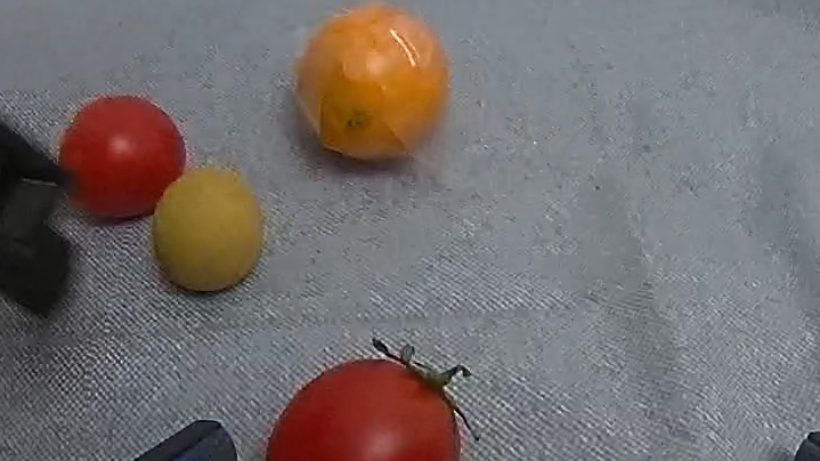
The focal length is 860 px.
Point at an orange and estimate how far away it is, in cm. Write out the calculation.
Pixel: (372, 81)
Edges: (372, 2), (372, 162)
Size in pixels = 162 − 2 = 160 px
True size ≈ 3.8 cm
Depth = focal length × true size ÷ size in pixels = 860 × 3.8 ÷ 160 = 20.4 cm
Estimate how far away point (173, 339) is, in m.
0.163
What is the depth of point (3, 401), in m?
0.149
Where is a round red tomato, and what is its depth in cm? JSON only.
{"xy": [121, 155], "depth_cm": 18.0}
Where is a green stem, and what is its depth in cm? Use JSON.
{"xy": [438, 377], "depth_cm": 13.8}
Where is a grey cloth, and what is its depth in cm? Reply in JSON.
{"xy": [754, 212], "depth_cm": 19.1}
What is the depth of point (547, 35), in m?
0.241
